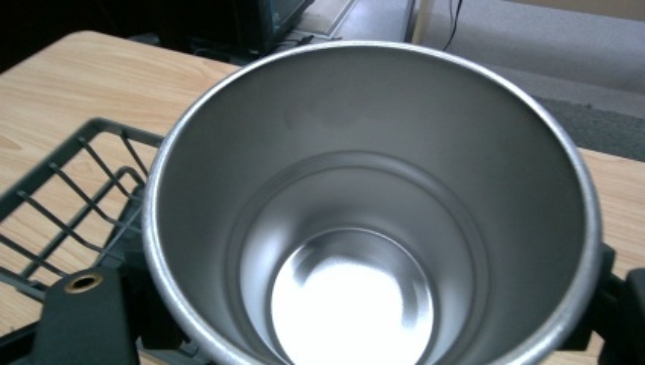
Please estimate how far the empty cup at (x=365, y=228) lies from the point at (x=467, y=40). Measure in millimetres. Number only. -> 1897
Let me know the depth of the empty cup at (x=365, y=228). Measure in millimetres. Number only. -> 114
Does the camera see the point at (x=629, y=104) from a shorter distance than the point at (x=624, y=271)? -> No
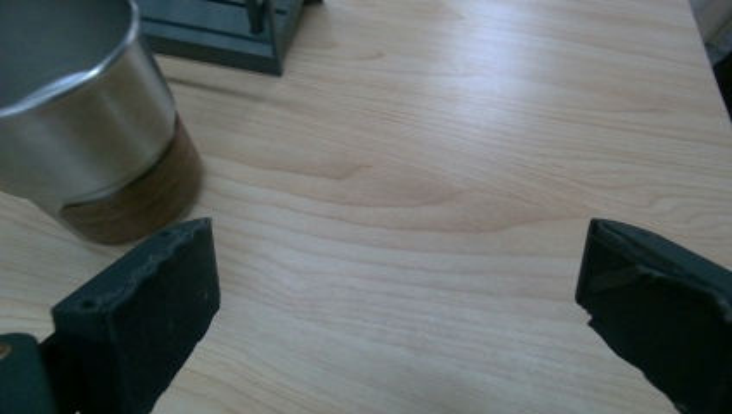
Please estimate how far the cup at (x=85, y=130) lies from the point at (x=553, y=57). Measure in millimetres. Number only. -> 265
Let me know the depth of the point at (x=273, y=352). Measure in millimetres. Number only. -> 146
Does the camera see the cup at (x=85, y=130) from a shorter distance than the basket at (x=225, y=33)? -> Yes
